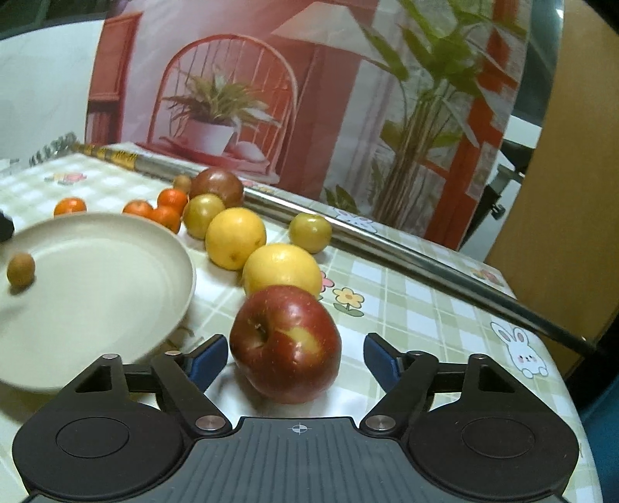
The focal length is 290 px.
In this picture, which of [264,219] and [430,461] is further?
[264,219]

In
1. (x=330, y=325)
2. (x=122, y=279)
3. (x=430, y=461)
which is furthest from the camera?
(x=122, y=279)

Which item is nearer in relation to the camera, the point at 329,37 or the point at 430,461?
the point at 430,461

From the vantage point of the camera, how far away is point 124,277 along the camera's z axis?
7.91 inches

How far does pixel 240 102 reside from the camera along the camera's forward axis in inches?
24.29

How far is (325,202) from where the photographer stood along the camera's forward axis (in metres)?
0.71

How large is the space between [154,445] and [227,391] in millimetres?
118

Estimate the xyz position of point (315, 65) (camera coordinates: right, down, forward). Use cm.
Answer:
(4.2, -46.9, 54.1)

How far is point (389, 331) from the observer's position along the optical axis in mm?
242

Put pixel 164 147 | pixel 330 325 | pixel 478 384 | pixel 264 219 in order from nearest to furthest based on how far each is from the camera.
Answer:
pixel 478 384 → pixel 330 325 → pixel 264 219 → pixel 164 147

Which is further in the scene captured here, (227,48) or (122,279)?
(227,48)

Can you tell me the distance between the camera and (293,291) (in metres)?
0.14

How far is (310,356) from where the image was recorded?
119 millimetres

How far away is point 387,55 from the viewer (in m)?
0.49

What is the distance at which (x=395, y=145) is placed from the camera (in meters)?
0.59

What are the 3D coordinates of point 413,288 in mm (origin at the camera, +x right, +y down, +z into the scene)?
(134, 20, 316)

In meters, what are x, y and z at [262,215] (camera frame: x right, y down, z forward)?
(-0.046, -0.074, 0.377)

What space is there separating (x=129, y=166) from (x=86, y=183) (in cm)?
9.2

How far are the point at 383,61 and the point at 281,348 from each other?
0.66m

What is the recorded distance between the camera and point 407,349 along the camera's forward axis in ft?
0.74

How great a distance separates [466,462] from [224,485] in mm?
45

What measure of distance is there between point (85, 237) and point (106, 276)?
0.06 m

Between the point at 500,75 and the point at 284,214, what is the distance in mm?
635
